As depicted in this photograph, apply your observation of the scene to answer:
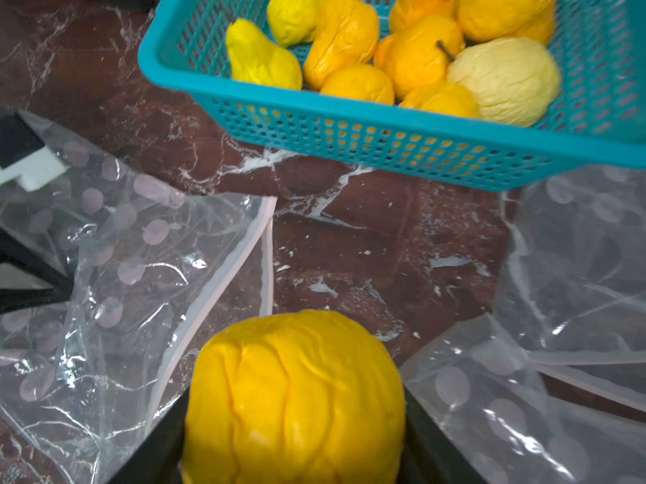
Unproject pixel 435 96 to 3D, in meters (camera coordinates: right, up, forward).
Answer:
(0.087, 0.107, 0.223)

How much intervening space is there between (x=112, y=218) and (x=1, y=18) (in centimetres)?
39.9

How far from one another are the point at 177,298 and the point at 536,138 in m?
0.283

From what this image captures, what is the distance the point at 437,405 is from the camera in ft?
0.726

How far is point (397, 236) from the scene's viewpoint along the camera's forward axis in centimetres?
26.2

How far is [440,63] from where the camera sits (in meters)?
0.245

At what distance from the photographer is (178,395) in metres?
0.083

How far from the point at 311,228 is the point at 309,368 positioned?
19.9 cm

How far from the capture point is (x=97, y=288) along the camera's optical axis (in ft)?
0.781

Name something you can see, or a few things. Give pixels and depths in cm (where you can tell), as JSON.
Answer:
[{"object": "teal basket", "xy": [374, 134]}, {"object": "wrinkled orange-yellow pear", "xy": [290, 368], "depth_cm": 6.7}, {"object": "bag", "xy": [122, 272], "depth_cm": 24.4}]

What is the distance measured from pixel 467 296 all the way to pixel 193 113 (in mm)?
333

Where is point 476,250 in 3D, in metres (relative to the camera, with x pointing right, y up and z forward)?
(0.135, -0.007, 0.260)

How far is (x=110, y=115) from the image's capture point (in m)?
0.299

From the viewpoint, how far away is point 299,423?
6.1cm

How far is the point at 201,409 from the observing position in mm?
65

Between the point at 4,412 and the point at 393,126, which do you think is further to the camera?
the point at 4,412

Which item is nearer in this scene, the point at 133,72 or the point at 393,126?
the point at 393,126

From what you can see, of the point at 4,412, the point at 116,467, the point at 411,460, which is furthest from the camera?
the point at 4,412
